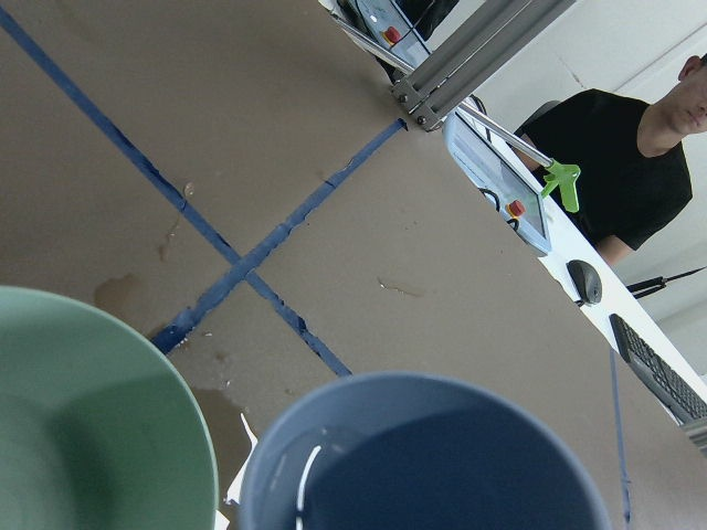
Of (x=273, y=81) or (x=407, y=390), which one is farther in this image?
(x=273, y=81)

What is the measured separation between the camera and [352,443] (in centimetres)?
18.6

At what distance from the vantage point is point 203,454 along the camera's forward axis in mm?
170

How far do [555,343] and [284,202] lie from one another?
354 millimetres

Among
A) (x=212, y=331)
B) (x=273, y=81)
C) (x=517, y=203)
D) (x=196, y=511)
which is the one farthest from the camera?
(x=517, y=203)

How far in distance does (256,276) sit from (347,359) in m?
0.07

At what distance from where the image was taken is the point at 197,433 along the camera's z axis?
0.17 metres

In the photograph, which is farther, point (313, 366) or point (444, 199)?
point (444, 199)

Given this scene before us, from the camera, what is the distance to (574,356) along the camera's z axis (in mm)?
570

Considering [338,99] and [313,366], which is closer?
[313,366]

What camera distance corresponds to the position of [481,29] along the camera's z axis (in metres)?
0.53

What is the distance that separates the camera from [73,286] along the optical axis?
0.713ft

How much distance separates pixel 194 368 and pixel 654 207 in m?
1.50

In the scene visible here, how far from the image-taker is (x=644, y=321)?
50.59 inches

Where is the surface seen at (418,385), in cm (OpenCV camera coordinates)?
(2.3, 4.4, 18.2)

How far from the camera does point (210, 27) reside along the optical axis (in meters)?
0.40

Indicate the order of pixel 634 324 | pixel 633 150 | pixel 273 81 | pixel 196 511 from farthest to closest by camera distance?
pixel 633 150 > pixel 634 324 > pixel 273 81 > pixel 196 511

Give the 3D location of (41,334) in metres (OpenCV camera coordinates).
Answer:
(-0.101, 0.023, 0.164)

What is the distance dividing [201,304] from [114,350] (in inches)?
3.32

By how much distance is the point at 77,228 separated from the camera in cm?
23.3

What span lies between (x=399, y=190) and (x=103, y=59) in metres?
0.27

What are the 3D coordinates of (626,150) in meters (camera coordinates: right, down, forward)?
(0.744, -0.308, 1.395)

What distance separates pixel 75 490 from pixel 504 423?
0.15 m
